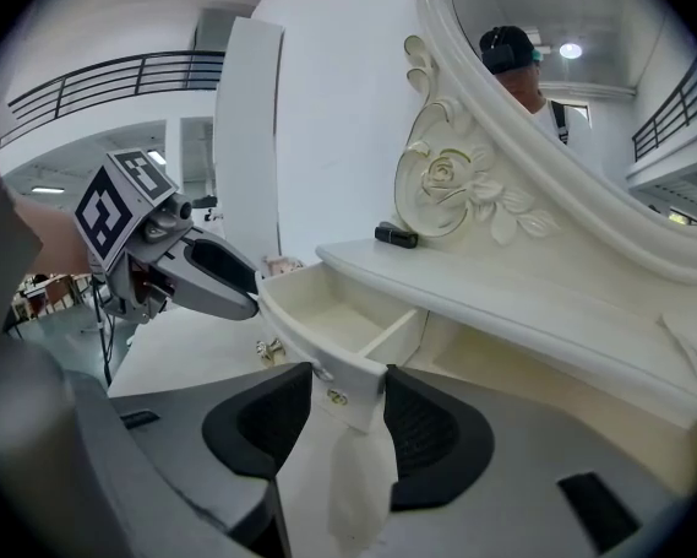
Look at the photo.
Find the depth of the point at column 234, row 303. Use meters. 0.147 m
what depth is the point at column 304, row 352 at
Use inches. 4.2 in
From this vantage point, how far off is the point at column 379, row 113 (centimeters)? 26.6 cm
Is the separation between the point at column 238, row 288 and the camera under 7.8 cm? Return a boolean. false
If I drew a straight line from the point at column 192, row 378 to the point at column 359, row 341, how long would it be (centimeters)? 22.8 cm
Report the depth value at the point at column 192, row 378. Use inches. 7.3 in
